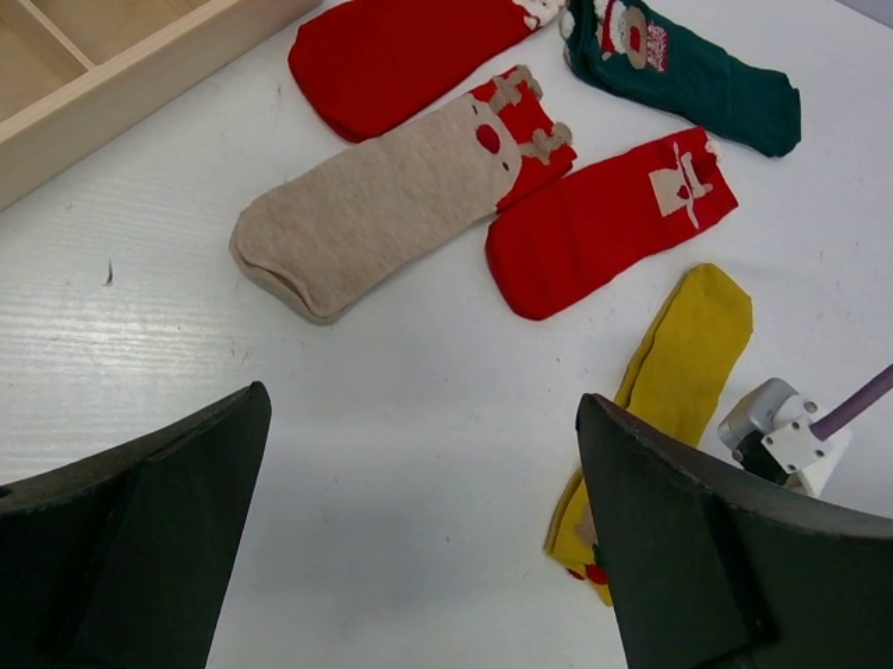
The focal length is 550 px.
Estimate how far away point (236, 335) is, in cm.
30.2
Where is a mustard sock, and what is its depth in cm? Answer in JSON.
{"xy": [695, 340], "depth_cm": 42.9}
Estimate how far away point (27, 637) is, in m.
0.068
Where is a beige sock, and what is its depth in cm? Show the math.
Location: (317, 240)
Opposite edges: (367, 140), (434, 246)
Size in the image = sqrt((434 - 367)^2 + (246 - 140)^2) = 125 px
Physical size ≈ 7.7 cm
Depth = focal length * physical size / size in the image = 550 * 7.7 / 125 = 33.9 cm
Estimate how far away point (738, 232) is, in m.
0.481
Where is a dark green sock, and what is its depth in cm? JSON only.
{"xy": [631, 52], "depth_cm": 43.5}
